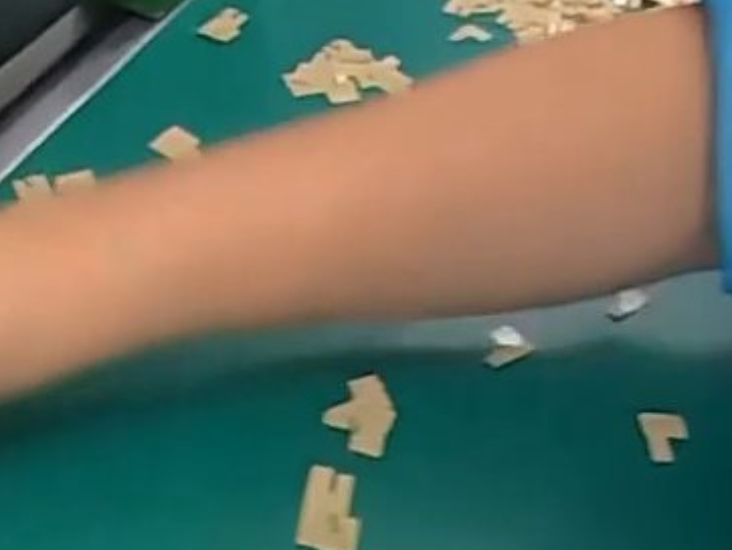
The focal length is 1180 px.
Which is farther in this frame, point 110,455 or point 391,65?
point 391,65

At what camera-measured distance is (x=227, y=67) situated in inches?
19.25

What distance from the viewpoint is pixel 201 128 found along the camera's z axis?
0.457m

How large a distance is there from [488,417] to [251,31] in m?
0.220

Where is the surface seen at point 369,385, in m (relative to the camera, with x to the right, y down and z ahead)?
(0.001, 0.034, 0.366)

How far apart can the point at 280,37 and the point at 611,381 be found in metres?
0.220

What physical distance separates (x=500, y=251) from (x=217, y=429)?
98mm

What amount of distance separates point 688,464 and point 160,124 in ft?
0.741

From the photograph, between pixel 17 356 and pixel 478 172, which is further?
pixel 478 172

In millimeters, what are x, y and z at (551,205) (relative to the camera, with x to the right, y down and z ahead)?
(51, -19, 331)

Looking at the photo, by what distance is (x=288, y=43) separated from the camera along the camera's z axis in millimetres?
509

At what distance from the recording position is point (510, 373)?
0.381 metres

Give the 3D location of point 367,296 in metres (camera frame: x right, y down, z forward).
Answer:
(0.000, 0.006, 0.328)

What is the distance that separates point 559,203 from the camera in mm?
331

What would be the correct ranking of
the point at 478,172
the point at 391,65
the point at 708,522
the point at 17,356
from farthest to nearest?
1. the point at 391,65
2. the point at 708,522
3. the point at 478,172
4. the point at 17,356

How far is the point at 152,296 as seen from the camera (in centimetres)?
30.1

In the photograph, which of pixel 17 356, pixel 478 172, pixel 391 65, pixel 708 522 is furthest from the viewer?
pixel 391 65

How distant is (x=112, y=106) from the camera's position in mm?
449

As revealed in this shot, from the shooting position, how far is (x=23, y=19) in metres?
0.588

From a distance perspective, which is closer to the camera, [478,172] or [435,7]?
[478,172]

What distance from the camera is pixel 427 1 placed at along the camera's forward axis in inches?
21.54

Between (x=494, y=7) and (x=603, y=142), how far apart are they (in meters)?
0.235

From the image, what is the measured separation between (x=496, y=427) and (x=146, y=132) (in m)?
0.176
